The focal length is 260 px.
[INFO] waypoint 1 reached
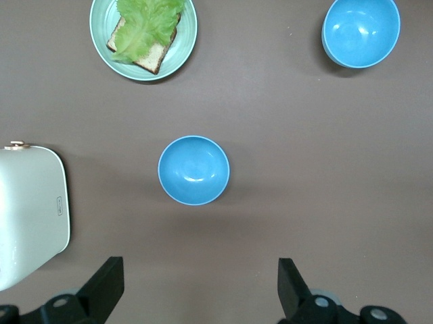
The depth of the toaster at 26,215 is 16.7 in.
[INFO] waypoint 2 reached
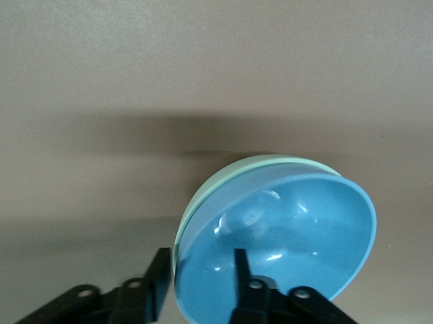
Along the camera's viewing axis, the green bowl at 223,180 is 6.9 in out.
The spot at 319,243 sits 8.0 in from the camera.
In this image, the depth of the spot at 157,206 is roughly 8.3 in.
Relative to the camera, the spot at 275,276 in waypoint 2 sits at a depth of 8.2 in.
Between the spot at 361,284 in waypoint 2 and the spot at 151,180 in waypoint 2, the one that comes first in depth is the spot at 151,180 in waypoint 2.
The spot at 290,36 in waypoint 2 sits 7.2 in from the camera.
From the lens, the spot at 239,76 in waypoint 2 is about 7.3 in away.
